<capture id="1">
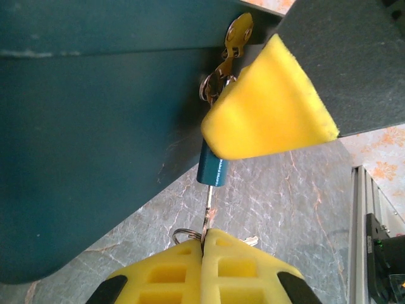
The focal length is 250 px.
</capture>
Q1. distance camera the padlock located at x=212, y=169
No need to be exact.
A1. Roughly 9 cm from the viewpoint.

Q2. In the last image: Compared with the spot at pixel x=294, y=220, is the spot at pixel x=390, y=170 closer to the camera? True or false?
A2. False

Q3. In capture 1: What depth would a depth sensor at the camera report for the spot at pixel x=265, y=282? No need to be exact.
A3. Roughly 6 cm.

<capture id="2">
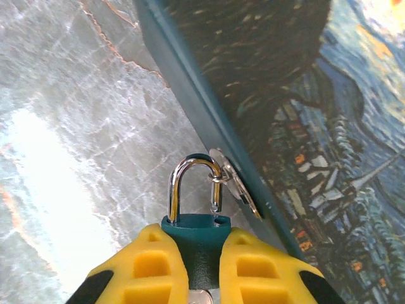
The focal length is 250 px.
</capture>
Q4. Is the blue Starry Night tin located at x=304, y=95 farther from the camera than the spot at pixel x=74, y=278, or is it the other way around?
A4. It's the spot at pixel x=74, y=278.

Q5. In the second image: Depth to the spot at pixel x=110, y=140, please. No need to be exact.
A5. The camera is 13 cm from the spot at pixel x=110, y=140.

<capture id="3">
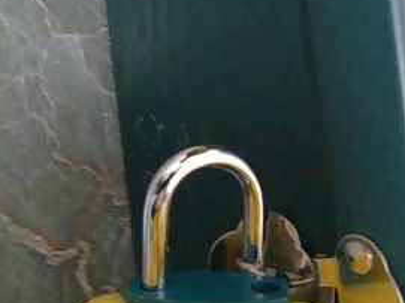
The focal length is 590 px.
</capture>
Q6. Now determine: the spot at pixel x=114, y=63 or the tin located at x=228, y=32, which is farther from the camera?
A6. The spot at pixel x=114, y=63 is more distant.

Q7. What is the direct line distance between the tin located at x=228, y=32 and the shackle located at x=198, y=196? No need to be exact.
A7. My estimate is 3 cm.

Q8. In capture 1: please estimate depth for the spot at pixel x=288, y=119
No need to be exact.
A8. Depth: 7 cm.

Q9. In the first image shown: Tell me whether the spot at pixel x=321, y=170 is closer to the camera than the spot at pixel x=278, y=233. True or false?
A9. False

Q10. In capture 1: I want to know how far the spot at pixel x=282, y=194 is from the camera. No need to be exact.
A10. That's 31 cm.

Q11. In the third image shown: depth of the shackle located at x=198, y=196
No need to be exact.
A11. The camera is 11 cm from the shackle located at x=198, y=196.

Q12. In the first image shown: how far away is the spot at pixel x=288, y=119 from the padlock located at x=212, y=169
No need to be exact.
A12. I get 3 cm.

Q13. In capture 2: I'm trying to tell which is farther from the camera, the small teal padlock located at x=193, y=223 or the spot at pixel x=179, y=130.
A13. That would be the spot at pixel x=179, y=130.

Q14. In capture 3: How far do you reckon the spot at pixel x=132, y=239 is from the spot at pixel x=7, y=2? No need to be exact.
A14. 6 cm

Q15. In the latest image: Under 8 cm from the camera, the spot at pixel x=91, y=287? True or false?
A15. False

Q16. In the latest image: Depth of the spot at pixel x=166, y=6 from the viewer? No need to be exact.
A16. Roughly 11 cm.

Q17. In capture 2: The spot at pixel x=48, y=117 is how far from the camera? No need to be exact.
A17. Maybe 13 cm.

